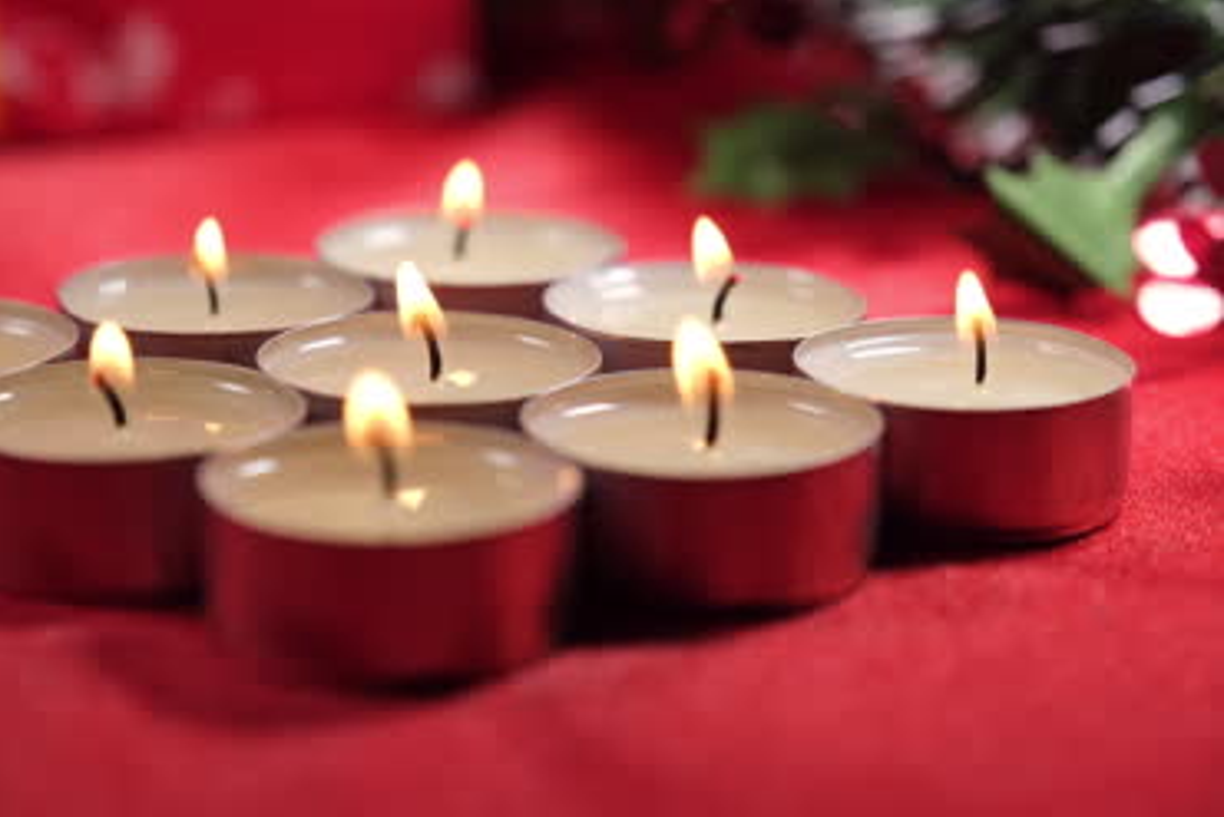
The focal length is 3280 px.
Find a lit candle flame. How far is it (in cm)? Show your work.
Position in the image: (702, 375)
Endpoints: (689, 319), (716, 441)
Size in the image = √((716 - 689)² + (441 - 319)²) = 125 px
Physical size ≈ 1.3 cm
Distance from the camera = focal length × physical size / size in the image = 3280 × 1.3 / 125 = 34.1 cm
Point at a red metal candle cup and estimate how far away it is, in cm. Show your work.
Position in the image: (388, 557)
Endpoints: (210, 567), (567, 547)
Size in the image = √((567 - 210)² + (567 - 547)²) = 358 px
Physical size ≈ 3.5 cm
Distance from the camera = focal length × physical size / size in the image = 3280 × 3.5 / 358 = 32.1 cm
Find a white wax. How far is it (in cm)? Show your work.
Position in the image: (425, 501)
Endpoints: (203, 491), (580, 484)
Size in the image = √((580 - 203)² + (491 - 484)²) = 377 px
Physical size ≈ 3.9 cm
Distance from the camera = focal length × physical size / size in the image = 3280 × 3.9 / 377 = 33.9 cm
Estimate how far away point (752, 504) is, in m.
0.34
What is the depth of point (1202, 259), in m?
0.41
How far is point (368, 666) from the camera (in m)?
0.32
